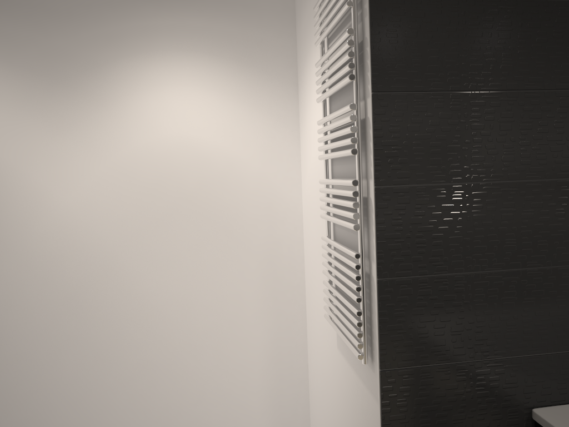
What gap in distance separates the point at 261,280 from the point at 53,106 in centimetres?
138

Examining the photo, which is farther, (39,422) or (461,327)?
(39,422)

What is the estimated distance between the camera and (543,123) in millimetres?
1547

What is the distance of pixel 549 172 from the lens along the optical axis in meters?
1.56

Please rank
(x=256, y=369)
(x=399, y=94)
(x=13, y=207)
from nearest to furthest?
(x=399, y=94), (x=13, y=207), (x=256, y=369)

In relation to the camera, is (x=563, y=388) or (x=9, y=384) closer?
(x=563, y=388)

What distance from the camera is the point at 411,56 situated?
58.1 inches

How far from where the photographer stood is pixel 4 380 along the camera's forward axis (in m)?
2.47

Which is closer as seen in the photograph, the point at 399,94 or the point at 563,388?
the point at 399,94

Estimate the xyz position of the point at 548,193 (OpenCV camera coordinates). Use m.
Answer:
(0.83, -0.01, 1.56)

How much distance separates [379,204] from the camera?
1.48m

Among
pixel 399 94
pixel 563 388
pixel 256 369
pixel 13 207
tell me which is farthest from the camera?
pixel 256 369

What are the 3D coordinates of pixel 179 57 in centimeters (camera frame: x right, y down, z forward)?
(-54, -72, 253)

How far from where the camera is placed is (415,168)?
149 cm

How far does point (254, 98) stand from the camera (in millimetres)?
2595

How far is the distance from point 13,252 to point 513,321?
2.26 meters

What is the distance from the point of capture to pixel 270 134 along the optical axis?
2617 millimetres

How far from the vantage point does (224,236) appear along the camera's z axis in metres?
2.60

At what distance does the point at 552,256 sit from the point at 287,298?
1427 mm

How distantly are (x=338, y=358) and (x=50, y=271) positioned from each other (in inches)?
59.1

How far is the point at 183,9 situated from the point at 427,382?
6.78 feet

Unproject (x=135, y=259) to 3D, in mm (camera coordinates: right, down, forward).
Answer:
(-767, 323, 2541)

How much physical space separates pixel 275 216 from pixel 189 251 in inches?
19.3
